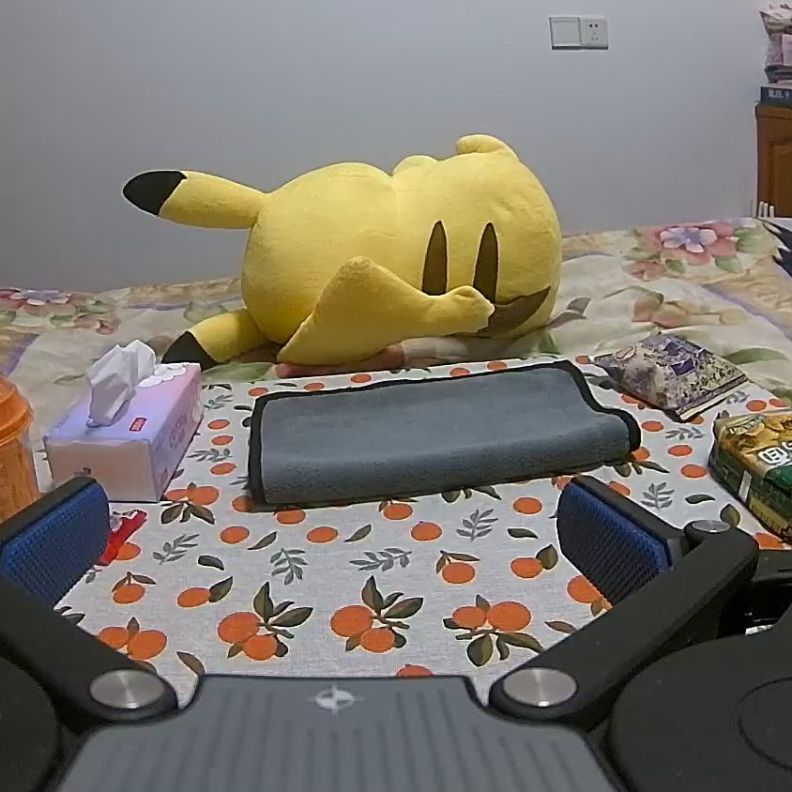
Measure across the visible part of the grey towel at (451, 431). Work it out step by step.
Actual span ~ 30.2 cm
Endpoints: (249, 455), (624, 412)
Apparent span = sqrt((624 - 249)**2 + (455 - 412)**2) = 377 px
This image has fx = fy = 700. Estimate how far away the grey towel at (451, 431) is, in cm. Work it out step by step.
Depth = focal length * actual span / apparent span = 700 * 30.2 / 377 = 56.1 cm
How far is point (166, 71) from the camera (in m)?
1.75
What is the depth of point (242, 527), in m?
0.48
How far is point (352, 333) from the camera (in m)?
0.75
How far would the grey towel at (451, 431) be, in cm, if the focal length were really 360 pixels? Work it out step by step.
Depth = focal length * actual span / apparent span = 360 * 30.2 / 377 = 28.8 cm
